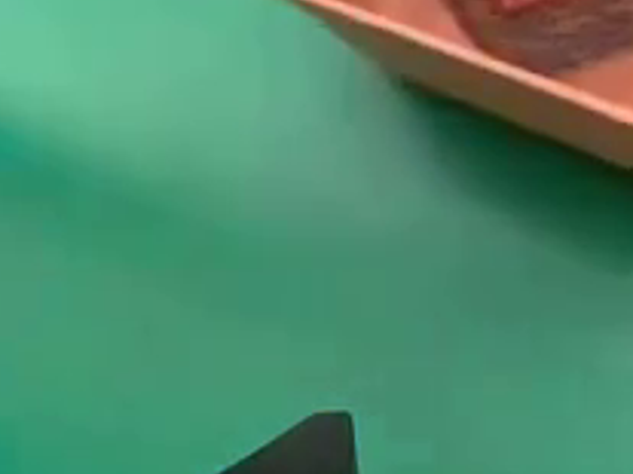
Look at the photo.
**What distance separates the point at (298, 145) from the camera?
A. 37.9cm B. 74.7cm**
A

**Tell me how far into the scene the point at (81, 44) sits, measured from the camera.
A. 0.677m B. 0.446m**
B

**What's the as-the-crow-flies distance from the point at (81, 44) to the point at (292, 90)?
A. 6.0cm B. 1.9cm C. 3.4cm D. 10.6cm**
D

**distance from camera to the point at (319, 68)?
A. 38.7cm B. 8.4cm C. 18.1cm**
A

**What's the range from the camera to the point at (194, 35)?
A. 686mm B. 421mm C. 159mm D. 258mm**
B

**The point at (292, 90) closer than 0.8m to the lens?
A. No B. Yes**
B

